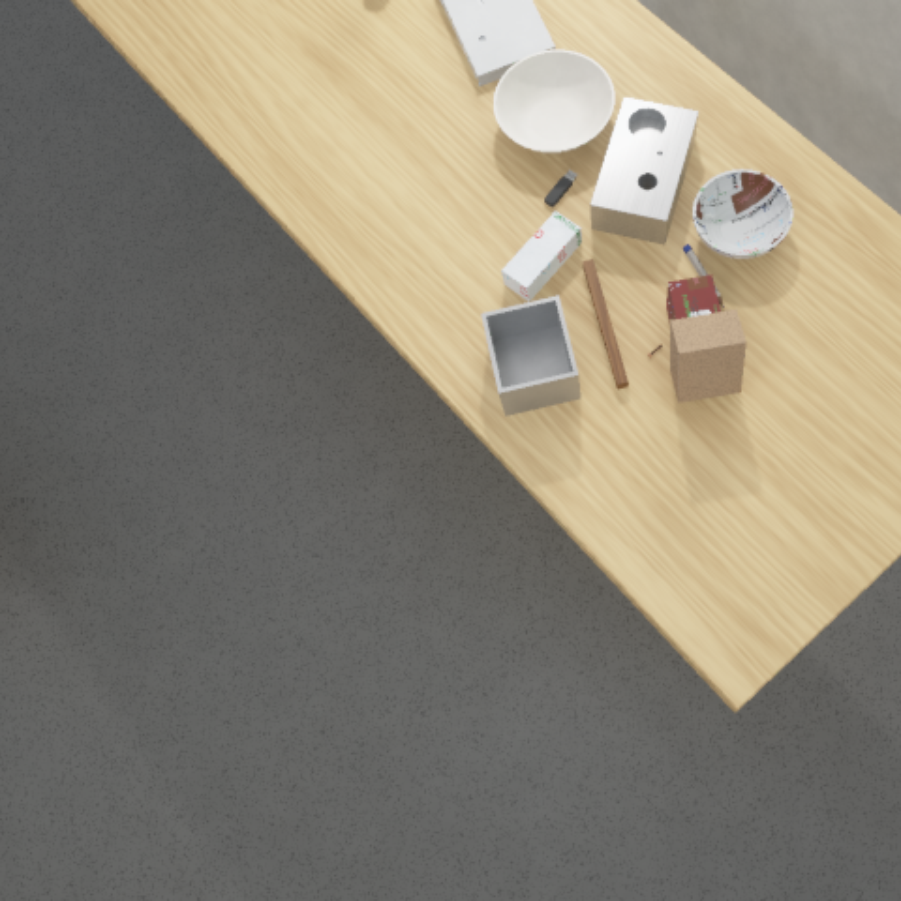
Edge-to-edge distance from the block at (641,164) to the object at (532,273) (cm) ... 2.1
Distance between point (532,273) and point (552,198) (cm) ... 11.7
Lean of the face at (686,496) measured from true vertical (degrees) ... 90
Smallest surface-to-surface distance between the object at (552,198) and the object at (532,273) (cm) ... 2.5
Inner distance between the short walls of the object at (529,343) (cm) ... 8.6
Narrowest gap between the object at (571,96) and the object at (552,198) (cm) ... 2.2
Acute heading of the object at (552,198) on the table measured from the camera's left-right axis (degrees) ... 52
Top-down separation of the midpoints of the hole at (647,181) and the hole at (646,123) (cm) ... 7.8
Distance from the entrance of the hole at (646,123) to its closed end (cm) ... 1.8
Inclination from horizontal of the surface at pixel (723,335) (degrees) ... 12
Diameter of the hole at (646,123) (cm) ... 4.4
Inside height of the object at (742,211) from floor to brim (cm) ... 3.8
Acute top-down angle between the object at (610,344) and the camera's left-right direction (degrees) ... 78
